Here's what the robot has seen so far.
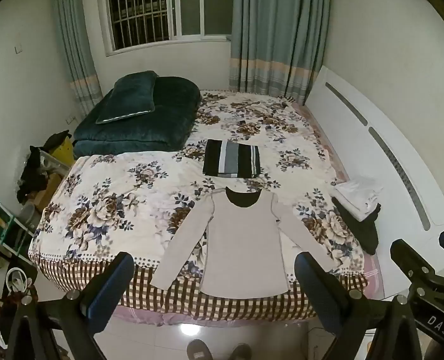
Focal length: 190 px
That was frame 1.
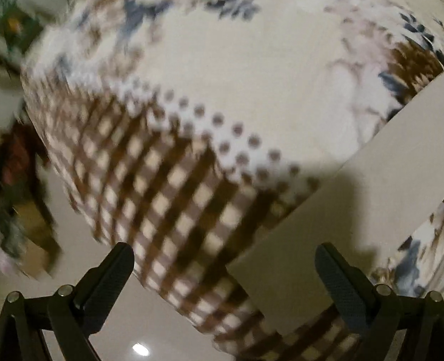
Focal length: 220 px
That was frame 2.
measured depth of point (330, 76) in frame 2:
179 mm
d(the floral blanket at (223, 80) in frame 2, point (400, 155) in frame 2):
188 mm
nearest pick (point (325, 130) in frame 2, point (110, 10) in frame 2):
point (325, 130) in frame 2
